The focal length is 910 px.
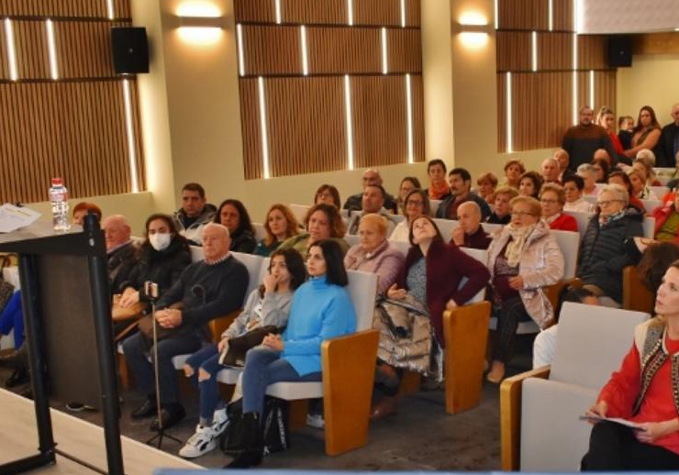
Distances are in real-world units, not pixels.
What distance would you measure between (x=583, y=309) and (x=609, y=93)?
441 inches

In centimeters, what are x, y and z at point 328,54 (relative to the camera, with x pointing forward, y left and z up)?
(1075, 14, 217)

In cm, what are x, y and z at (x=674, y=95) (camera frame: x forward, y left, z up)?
(1414, -516, 218)

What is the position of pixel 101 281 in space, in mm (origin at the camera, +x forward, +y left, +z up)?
(2698, 713, -133)

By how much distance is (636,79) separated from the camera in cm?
1453

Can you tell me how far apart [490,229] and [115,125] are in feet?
13.7

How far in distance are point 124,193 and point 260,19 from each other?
8.29ft

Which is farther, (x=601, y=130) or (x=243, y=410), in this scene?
(x=601, y=130)

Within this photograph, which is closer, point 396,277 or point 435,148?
point 396,277

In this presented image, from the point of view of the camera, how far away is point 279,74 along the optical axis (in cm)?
1025

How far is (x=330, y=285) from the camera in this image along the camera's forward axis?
15.7 ft

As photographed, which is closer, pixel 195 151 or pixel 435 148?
pixel 195 151

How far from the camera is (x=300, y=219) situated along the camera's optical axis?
26.8 feet

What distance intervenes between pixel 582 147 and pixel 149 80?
19.4ft

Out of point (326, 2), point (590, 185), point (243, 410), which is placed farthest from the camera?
point (326, 2)

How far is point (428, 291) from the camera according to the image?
5510mm

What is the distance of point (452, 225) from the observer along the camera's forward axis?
691 cm

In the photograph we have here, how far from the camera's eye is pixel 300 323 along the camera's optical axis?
4.78m

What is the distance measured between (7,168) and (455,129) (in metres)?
5.75

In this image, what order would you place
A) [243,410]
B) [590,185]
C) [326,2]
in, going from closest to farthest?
[243,410] → [590,185] → [326,2]

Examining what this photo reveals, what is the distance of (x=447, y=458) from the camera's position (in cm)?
467

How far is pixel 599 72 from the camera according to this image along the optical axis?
1421 cm

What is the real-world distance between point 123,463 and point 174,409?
7.37 ft
